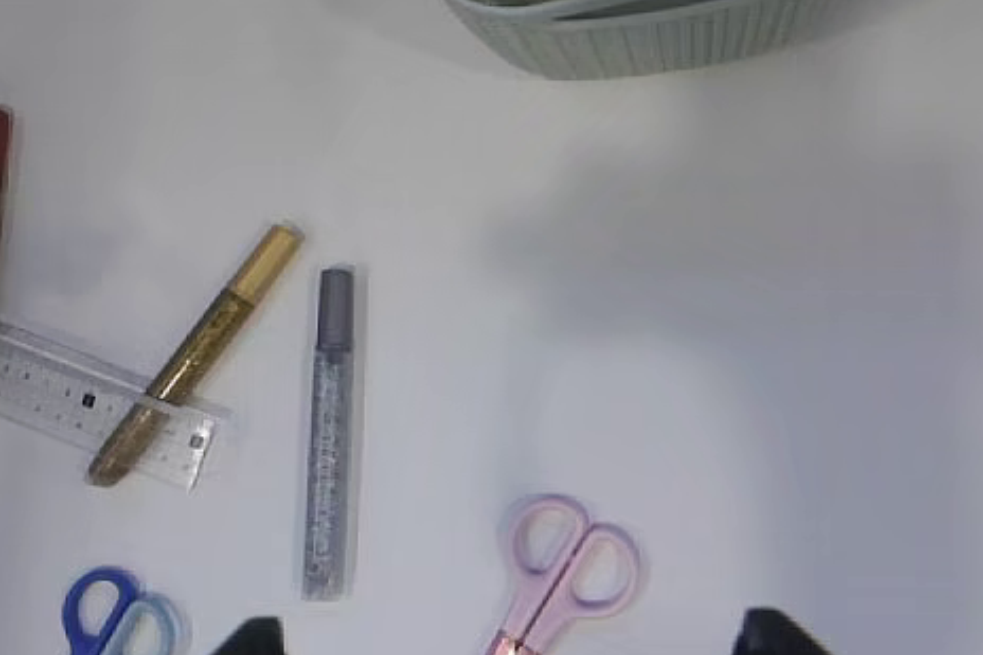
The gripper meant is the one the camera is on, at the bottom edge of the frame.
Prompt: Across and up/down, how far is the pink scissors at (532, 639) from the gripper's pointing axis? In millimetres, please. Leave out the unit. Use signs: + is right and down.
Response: 15, 160

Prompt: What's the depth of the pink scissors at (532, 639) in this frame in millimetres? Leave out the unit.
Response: 387

